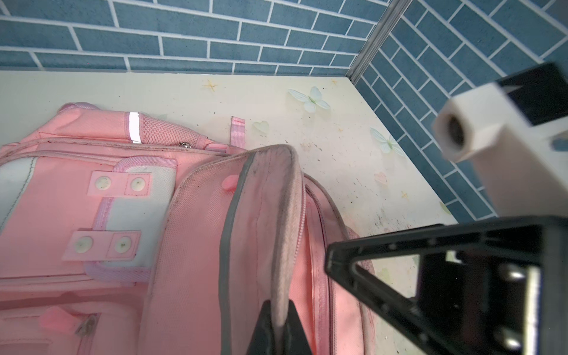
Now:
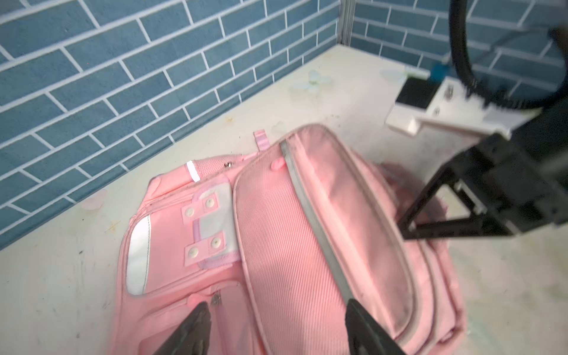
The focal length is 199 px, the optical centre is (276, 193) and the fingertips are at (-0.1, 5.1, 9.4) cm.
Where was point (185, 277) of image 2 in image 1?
[55, 277]
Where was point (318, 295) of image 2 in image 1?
out of view
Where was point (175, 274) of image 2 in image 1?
[41, 265]
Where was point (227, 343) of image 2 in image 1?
out of view
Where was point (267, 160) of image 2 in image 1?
[227, 169]
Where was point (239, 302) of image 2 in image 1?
[120, 344]
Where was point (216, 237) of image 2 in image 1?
[127, 237]
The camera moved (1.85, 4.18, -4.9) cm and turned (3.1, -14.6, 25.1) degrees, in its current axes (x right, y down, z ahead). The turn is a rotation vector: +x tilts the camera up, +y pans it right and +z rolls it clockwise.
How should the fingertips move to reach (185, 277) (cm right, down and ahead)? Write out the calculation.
In image 1: (55, 277)
Lens distortion: small
With the camera's turn undone = (55, 277) rotated by (-3.1, 14.6, -25.1) degrees = (185, 337)
Parallax in y = 337 - 277 = 60 px
Pixels from centre = 337 - 193 = 144 px
Depth = (focal length · move down - pixels from centre · move ahead) / parallax = (199 · 4.18 - 144 · (-4.9)) / 60 = (831.82 - (-705.6)) / 60 = 1537.42 / 60 = 25.6 cm
Right of the camera ≈ -11.7 cm
Down from the camera ≈ 10.1 cm
From the fingertips = (right, down, depth) - fingertips = (-11.7, 10.1, 25.6) - (-0.1, 5.1, 9.4) = (-11.6, 5.0, 16.2) cm
Is that point where the fingertips would close? no
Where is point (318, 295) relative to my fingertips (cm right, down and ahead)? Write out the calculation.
In image 1: out of view, so can't triangulate
Depth ≈ 18.4 cm
Right of the camera ≈ 3.9 cm
Down from the camera ≈ 8.8 cm
From the fingertips = (right, down, depth) - fingertips = (3.9, 8.8, 18.4) - (-0.1, 5.1, 9.4) = (4.0, 3.7, 9.0) cm
Is that point where the fingertips would close? no
